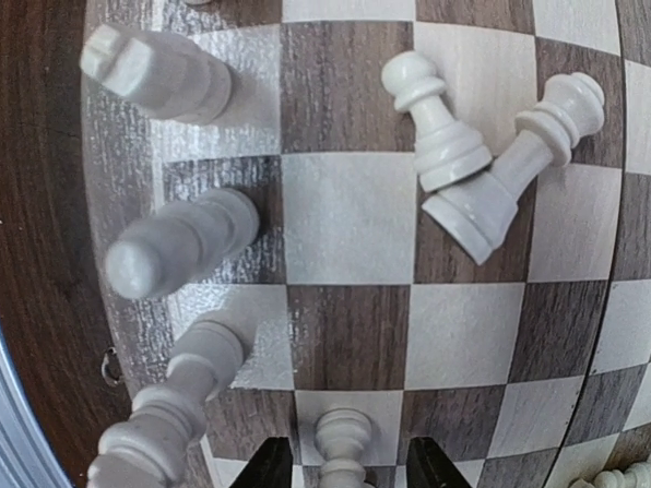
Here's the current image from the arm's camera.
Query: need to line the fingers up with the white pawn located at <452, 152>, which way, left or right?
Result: Right.
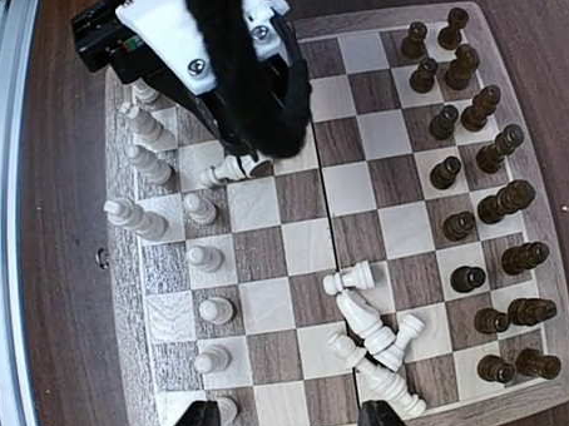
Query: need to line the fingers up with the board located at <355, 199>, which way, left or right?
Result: Right.
